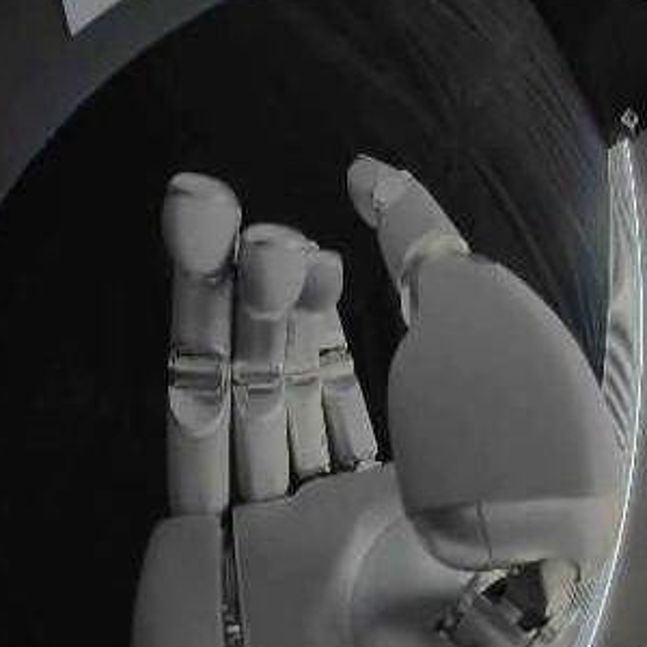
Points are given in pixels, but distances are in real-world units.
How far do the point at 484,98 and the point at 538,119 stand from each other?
1.698ft

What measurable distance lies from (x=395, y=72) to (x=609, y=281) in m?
1.763

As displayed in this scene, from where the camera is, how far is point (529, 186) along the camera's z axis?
1.017 meters

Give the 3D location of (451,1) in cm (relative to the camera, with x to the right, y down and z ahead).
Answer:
(56.7, -127.0, 97.4)

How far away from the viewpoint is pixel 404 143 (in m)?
0.791

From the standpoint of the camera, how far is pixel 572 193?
1.190m

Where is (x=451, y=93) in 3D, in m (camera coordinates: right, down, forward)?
(0.463, -0.703, 0.889)

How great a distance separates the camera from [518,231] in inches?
37.30

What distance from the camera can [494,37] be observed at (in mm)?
1077

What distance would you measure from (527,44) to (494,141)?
1.093 m

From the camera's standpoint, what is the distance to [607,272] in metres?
1.291

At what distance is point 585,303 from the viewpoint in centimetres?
110.7

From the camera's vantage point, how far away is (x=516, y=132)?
1.027m

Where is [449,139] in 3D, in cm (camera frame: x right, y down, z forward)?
(42.5, -51.8, 86.3)

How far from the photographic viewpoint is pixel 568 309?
103.2 centimetres

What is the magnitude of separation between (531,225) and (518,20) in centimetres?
142.5

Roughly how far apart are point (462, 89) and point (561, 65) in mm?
1736

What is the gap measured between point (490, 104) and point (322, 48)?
2.584ft
